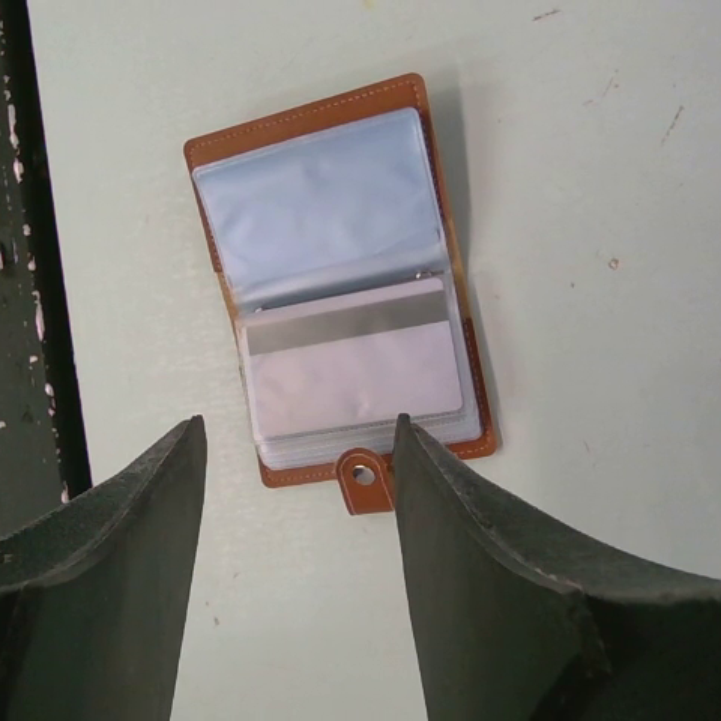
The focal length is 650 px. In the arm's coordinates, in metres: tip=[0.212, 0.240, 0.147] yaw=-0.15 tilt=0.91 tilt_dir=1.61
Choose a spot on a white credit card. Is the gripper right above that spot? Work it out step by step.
White credit card: at (349, 359)
Going straight down, the gripper lands at: (369, 401)
Gap right in the image ≈ -0.009 m
Gap up in the image ≈ 0.017 m
Image right, in the arm's axes = (cos(yaw), sin(yaw)) = (cos(-0.15), sin(-0.15)) = (0.989, -0.149)
Image up, in the arm's axes = (-sin(yaw), cos(yaw)) = (0.149, 0.989)
Move = gap right × image right + gap up × image up = -0.009 × (0.989, -0.149) + 0.017 × (0.149, 0.989) = (-0.006, 0.018) m
Target = tip + move = (0.212, 0.240) + (-0.006, 0.018) = (0.206, 0.258) m
Distance to move = √((-0.006)² + 0.018²) = 0.019 m
Lined up (within 0.02 m)? 0.019 < 0.02, so yes
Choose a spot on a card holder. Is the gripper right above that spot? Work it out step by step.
Card holder: at (319, 187)
Going straight down, the gripper lands at: (369, 401)
Gap right in the image ≈ -0.018 m
Gap up in the image ≈ 0.086 m
Image right, in the arm's axes = (cos(yaw), sin(yaw)) = (cos(-0.15), sin(-0.15)) = (0.989, -0.149)
Image up, in the arm's axes = (-sin(yaw), cos(yaw)) = (0.149, 0.989)
Move = gap right × image right + gap up × image up = -0.018 × (0.989, -0.149) + 0.086 × (0.149, 0.989) = (-0.005, 0.088) m
Target = tip + move = (0.212, 0.240) + (-0.005, 0.088) = (0.207, 0.328) m
Distance to move = √((-0.005)² + 0.088²) = 0.088 m
Lined up (within 0.02 m)? 0.088 ≥ 0.02, so no
